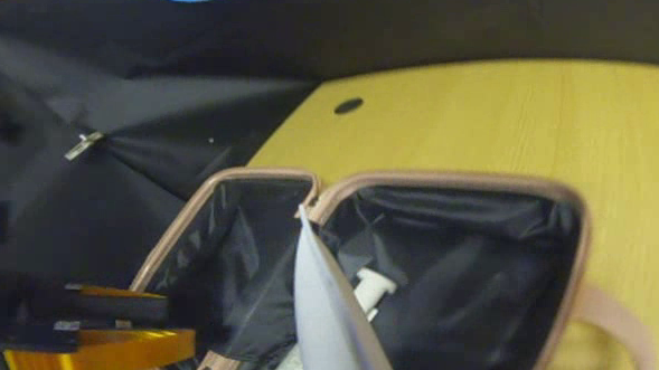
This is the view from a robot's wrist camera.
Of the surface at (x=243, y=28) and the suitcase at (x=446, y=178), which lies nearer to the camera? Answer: the suitcase at (x=446, y=178)
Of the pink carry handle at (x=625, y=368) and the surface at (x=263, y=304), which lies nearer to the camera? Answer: the pink carry handle at (x=625, y=368)
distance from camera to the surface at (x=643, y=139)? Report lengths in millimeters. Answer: 268 millimeters
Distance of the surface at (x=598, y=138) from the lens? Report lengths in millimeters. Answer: 302 millimeters
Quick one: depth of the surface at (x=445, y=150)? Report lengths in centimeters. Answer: 40.6 centimeters
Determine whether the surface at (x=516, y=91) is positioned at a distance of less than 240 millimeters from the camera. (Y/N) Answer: N
